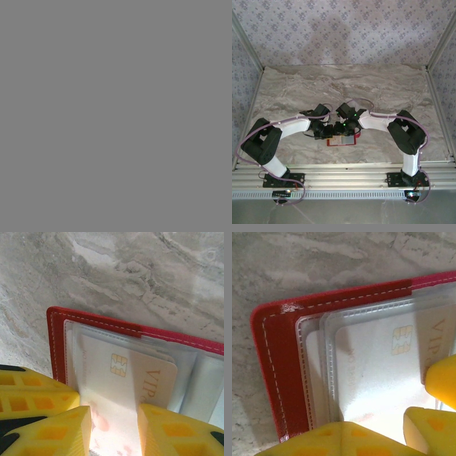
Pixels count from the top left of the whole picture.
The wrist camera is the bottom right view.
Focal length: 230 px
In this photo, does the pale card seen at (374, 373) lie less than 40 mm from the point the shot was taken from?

no

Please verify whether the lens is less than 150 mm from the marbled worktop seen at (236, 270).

yes

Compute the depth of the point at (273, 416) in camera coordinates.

Roughly 84 mm from the viewpoint.

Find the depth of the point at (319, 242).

Somewhere near 70 mm.

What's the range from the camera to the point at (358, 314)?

Approximately 78 mm.

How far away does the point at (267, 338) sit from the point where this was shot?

The point at (267, 338) sits about 72 mm away.

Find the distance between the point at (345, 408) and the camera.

Maybe 90 mm.

